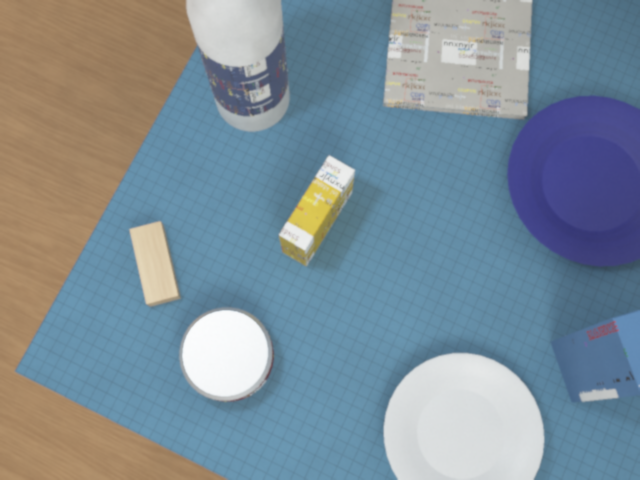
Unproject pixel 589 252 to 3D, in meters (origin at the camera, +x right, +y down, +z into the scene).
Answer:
(0.260, 0.012, 0.774)

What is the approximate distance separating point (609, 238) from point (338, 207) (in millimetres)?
267

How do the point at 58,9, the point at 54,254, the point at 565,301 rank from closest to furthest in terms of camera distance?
the point at 565,301, the point at 54,254, the point at 58,9

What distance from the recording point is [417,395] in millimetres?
746

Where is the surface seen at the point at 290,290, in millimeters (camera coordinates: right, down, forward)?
(-29, 49, 780)

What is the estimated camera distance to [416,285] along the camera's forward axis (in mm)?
781

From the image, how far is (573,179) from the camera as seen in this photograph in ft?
2.63

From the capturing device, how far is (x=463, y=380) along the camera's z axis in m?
0.75

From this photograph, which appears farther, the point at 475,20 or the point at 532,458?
the point at 475,20

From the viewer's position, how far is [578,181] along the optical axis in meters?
0.80

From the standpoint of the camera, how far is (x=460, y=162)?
81.0cm

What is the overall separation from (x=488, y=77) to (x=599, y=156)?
137 mm

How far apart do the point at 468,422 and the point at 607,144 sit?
0.31m

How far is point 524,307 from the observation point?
77.6 cm

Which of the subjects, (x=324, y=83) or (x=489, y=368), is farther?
(x=324, y=83)

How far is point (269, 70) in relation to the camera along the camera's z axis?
701 millimetres

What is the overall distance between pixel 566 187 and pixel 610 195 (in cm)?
4.4

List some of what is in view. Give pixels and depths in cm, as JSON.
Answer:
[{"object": "can", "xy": [226, 354], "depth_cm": 73.1}, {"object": "plate", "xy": [580, 179], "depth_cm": 80.2}]
